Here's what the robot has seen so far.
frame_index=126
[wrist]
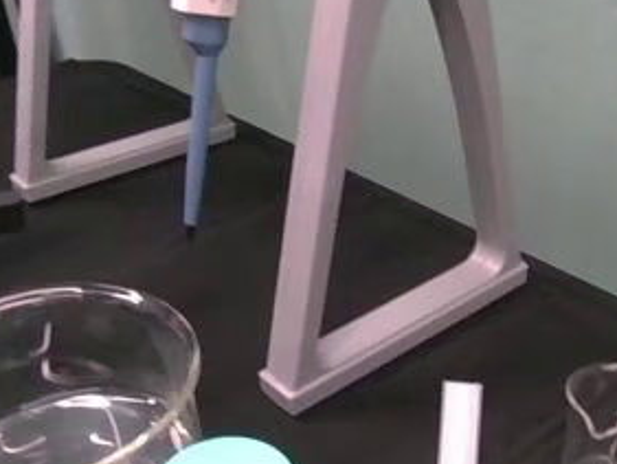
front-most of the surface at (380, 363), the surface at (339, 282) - the surface at (380, 363)
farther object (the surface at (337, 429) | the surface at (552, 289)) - the surface at (552, 289)
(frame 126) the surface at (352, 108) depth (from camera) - 35.1 centimetres
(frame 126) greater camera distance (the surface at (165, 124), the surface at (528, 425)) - the surface at (165, 124)
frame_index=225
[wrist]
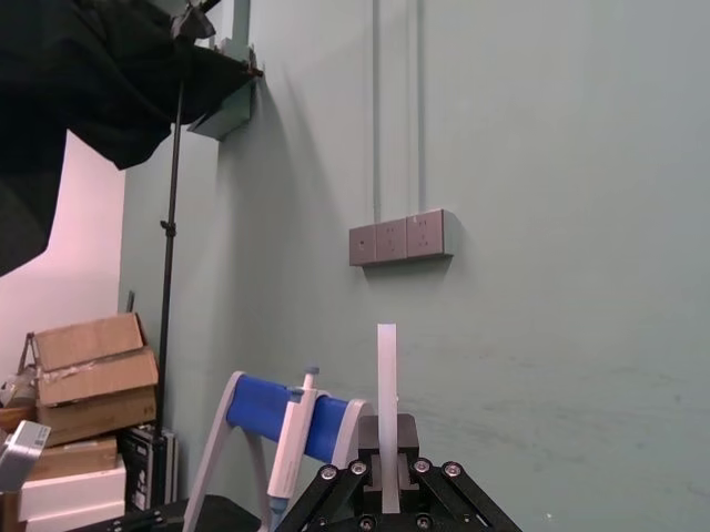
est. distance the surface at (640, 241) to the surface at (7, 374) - 265.4 centimetres
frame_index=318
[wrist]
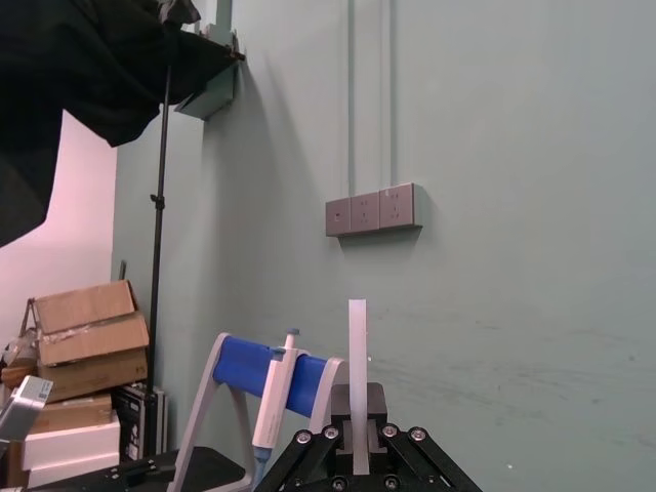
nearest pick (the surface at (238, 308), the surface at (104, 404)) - the surface at (238, 308)
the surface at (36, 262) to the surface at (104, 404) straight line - 110.6 centimetres
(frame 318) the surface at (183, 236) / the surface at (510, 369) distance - 139.5 centimetres
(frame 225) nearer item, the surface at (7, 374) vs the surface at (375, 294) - the surface at (375, 294)
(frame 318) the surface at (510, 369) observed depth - 68.7 centimetres
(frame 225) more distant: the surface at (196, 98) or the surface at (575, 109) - the surface at (196, 98)
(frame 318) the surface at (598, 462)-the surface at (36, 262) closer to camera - the surface at (598, 462)
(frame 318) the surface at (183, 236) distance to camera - 169.3 centimetres
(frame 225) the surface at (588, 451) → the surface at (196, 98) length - 123.1 centimetres
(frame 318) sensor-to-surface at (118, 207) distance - 240.2 centimetres
